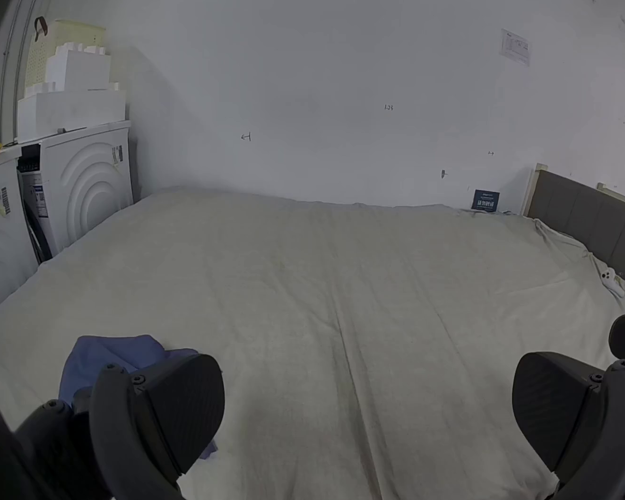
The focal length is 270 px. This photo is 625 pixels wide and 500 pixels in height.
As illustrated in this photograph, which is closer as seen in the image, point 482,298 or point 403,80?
point 482,298

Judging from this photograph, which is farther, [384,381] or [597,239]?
[597,239]

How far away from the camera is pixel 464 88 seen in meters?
1.003

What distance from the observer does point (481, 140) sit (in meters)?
1.121

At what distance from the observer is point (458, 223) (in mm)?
1031

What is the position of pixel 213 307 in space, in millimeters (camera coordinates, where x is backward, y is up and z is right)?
(-528, -119, -205)

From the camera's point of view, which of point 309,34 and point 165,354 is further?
point 309,34

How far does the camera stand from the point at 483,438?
28.0 centimetres

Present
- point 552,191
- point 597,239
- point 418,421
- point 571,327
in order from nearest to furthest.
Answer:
point 418,421
point 571,327
point 597,239
point 552,191

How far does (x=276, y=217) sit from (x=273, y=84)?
0.624 m

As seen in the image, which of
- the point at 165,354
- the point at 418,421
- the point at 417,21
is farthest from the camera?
the point at 417,21

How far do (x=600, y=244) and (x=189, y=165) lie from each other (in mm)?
1944

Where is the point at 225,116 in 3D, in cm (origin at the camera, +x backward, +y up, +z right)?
(-112.6, 60.1, -43.2)

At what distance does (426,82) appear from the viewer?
3.314 ft

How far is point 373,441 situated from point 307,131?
3.839ft

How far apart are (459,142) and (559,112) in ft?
2.594

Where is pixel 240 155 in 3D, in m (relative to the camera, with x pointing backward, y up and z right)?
(-1.209, 0.435, -0.356)

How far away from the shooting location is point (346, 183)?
1255 mm

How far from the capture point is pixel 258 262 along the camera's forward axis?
27.25 inches

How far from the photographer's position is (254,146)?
118.9 cm

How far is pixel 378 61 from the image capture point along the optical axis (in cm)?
98.2

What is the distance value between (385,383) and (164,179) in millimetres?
1374

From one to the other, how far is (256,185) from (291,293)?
82.6cm
